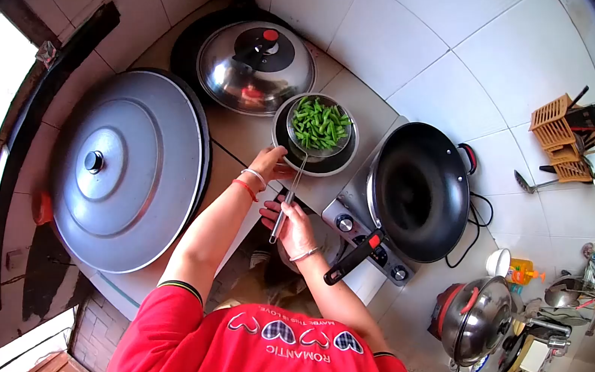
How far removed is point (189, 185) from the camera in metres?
0.465

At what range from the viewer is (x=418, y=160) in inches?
23.49

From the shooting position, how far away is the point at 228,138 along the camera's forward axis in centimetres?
61.6

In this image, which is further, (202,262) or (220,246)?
(220,246)

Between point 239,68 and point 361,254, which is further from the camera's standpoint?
point 239,68

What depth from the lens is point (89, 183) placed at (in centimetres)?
37.9

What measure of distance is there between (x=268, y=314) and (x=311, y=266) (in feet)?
0.499

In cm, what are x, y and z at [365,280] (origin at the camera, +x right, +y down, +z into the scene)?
(23.4, 31.9, 72.1)

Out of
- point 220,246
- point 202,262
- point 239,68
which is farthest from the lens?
point 239,68

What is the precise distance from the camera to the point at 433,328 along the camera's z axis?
0.618m

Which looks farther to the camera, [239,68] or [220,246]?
[239,68]

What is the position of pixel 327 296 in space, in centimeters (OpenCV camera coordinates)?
(5.8, 21.3, 41.1)

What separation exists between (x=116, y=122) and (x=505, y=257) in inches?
60.24

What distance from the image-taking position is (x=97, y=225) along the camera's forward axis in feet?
1.321

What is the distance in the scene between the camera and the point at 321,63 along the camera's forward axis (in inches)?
26.24

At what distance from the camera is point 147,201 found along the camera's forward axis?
0.437 metres

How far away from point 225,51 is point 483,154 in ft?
2.593

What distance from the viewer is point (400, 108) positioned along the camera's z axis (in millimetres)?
664

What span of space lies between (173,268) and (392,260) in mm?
524

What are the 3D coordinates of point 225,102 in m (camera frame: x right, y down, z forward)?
(-0.196, -0.231, 0.587)

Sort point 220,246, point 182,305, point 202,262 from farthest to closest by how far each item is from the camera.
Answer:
point 220,246 > point 202,262 > point 182,305

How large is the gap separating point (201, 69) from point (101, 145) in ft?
1.065

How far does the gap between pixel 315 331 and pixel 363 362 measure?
0.087 metres
